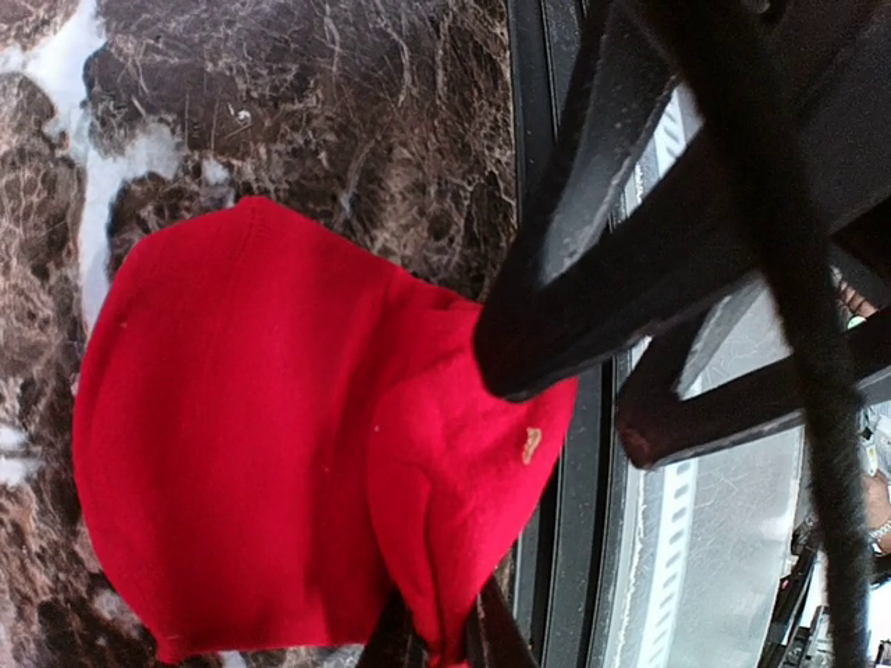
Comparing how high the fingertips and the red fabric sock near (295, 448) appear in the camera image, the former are lower.
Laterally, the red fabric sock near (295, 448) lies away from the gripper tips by 2.6 centimetres left.
